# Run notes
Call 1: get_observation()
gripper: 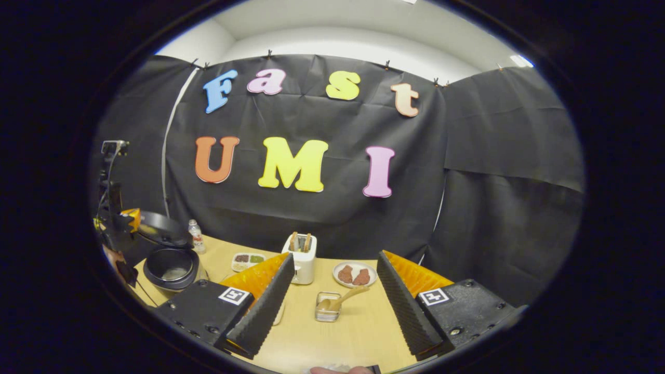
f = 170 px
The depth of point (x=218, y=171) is 792 mm.
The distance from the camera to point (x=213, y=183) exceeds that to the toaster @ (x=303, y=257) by 246 mm.
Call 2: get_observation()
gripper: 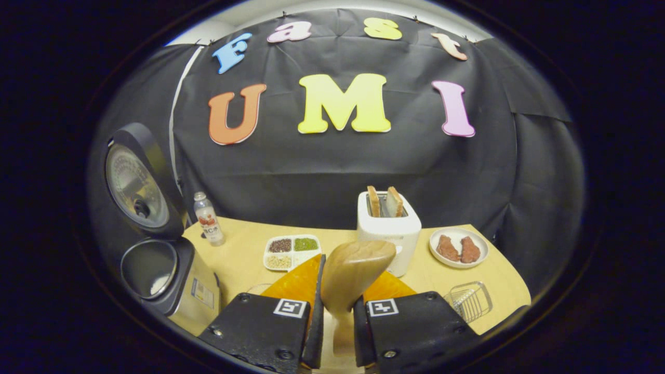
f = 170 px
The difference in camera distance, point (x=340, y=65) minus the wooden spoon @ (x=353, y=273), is 454 mm.
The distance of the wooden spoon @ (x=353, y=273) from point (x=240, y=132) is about 738 mm.
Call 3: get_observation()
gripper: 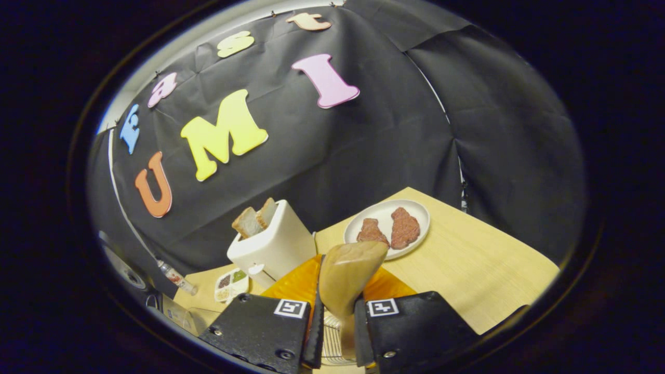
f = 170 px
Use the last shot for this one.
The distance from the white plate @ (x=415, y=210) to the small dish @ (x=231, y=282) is 563 mm.
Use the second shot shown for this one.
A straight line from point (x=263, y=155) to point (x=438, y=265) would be 738 mm long.
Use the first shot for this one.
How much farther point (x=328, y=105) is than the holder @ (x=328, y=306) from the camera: 484 mm.
